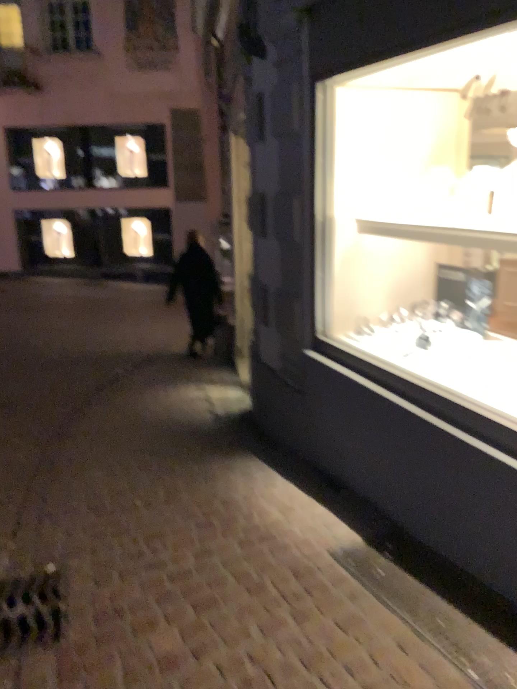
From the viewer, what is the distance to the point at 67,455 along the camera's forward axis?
11.2 feet

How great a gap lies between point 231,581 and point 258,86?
253 cm

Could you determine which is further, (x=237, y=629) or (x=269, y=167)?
(x=269, y=167)

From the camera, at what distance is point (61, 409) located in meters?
4.31

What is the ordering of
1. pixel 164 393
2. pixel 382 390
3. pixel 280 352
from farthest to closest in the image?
pixel 164 393 → pixel 280 352 → pixel 382 390

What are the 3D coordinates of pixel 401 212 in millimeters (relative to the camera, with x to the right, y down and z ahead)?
(775, -670, 3115)

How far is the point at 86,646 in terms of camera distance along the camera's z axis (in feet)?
5.99

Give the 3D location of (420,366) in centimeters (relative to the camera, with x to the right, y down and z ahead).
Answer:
(70, 12, 247)

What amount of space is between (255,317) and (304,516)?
1427mm

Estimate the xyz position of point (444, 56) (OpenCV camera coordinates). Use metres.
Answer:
(0.81, -1.21, 2.49)

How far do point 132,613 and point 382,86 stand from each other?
2.53 meters

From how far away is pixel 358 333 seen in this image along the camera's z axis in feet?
10.1

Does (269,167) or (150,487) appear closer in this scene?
(150,487)

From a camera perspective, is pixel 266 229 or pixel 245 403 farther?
pixel 245 403

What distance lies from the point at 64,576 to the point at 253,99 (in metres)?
2.61

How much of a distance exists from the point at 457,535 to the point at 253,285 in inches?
77.7

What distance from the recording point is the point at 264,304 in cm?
349

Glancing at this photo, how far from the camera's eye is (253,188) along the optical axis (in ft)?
10.8

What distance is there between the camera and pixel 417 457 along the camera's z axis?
2.26m

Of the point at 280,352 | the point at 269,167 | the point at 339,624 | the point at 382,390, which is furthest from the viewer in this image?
the point at 280,352

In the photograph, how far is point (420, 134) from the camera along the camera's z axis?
10.1 ft

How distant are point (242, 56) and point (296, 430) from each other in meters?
2.26

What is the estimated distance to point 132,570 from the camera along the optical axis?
87.2 inches
